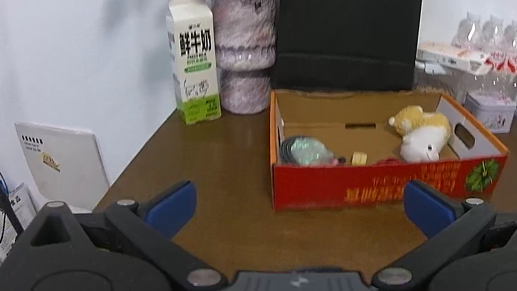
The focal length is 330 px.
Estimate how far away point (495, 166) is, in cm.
38.7
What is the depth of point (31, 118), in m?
0.83
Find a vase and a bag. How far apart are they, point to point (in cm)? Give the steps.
Vase: pixel (242, 15), depth ≈ 54.7 cm
Bag: pixel (349, 15), depth ≈ 55.1 cm
Offset across the image ≈ 18.6 cm
Depth offset = 55.1 − 54.7 = 0.4 cm
Total distance = √(offset across the image² + depth offset²) = √(18.6² + 0.4²) = 18.6 cm
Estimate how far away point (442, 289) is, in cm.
5.2
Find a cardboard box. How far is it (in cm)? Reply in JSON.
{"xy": [349, 123], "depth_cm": 59.7}
